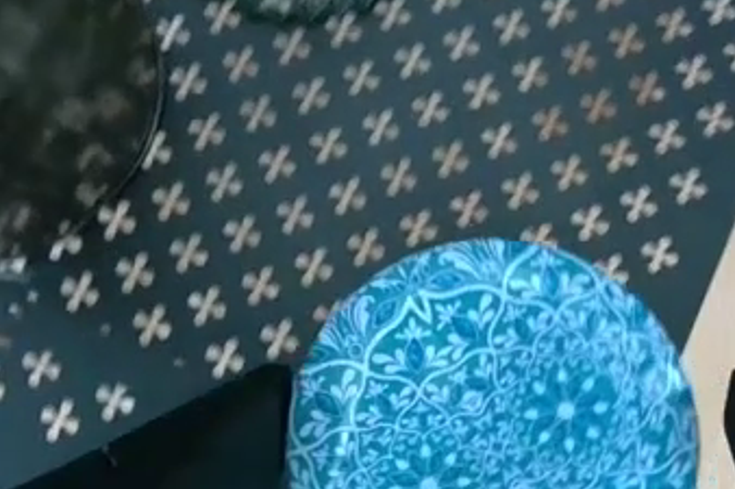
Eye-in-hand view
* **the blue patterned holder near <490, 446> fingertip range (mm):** 12
